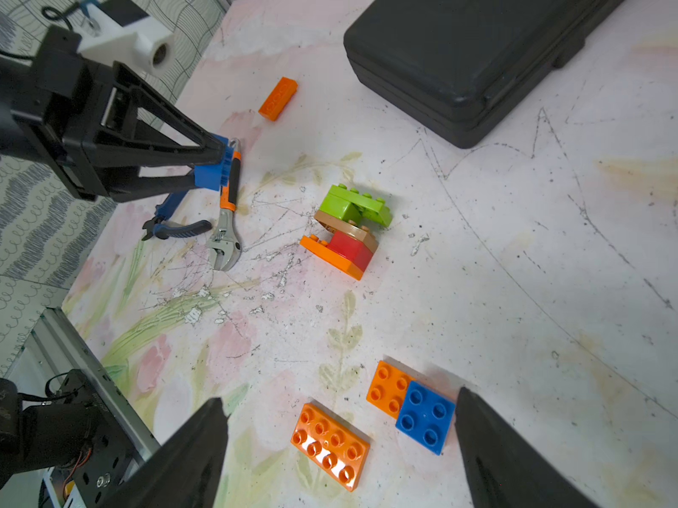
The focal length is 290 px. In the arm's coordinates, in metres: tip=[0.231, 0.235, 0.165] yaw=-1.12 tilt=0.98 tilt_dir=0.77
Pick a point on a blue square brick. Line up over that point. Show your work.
Blue square brick: pixel (424, 423)
Where the gripper would land: (416, 403)
Error right in the image ≈ 0.005 m
Error up in the image ≈ -0.011 m
Image right, in the arm's axes = (cos(yaw), sin(yaw)) = (cos(-1.12), sin(-1.12)) = (0.436, -0.900)
Image up, in the arm's axes = (-sin(yaw), cos(yaw)) = (0.900, 0.436)
Move = error right · image right + error up · image up = 0.005 · (0.436, -0.900) + (-0.011) · (0.900, 0.436) = (-0.008, -0.009) m
New position = tip + move = (0.231, 0.235) + (-0.008, -0.009) = (0.223, 0.226) m
Distance to move = √((-0.008)² + (-0.009)²) = 0.012 m
Already lined up (within 0.02 m)? 0.012 < 0.02, so yes
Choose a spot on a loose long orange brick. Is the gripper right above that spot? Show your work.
Loose long orange brick: pixel (330, 446)
Where the gripper would land: (416, 403)
Error right in the image ≈ -0.076 m
Error up in the image ≈ -0.031 m
Image right, in the arm's axes = (cos(yaw), sin(yaw)) = (cos(-1.12), sin(-1.12)) = (0.436, -0.900)
Image up, in the arm's axes = (-sin(yaw), cos(yaw)) = (0.900, 0.436)
Move = error right · image right + error up · image up = -0.076 · (0.436, -0.900) + (-0.031) · (0.900, 0.436) = (-0.061, 0.055) m
New position = tip + move = (0.231, 0.235) + (-0.061, 0.055) = (0.170, 0.290) m
Distance to move = √((-0.061)² + 0.055²) = 0.082 m
Lined up (within 0.02 m)? 0.082 ≥ 0.02, so no
